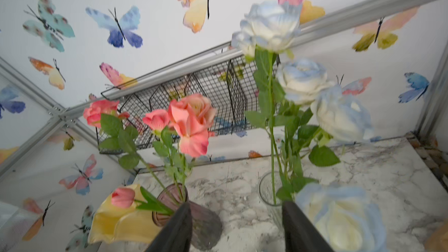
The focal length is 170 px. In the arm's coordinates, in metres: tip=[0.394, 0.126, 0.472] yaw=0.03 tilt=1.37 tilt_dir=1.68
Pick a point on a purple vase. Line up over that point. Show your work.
Purple vase: pixel (207, 223)
Going straight down, the gripper lands: below the picture
Offset right in the picture: about -0.215 m
Offset up in the picture: about 0.154 m
Picture right, in the arm's axes = (cos(yaw), sin(yaw)) = (cos(0.03), sin(0.03)) = (1.000, 0.030)
Picture up, in the arm's axes = (-sin(yaw), cos(yaw)) = (-0.030, 1.000)
Move = offset right * picture right + offset up * picture up = -0.215 * (1.000, 0.030) + 0.154 * (-0.030, 1.000) = (-0.220, 0.148) m
New position = tip + move = (0.394, 0.126) + (-0.220, 0.148) = (0.174, 0.274) m
Distance to move = sqrt((-0.220)^2 + 0.148^2) = 0.265 m
Already lined up (within 0.02 m)? 0.265 >= 0.02, so no
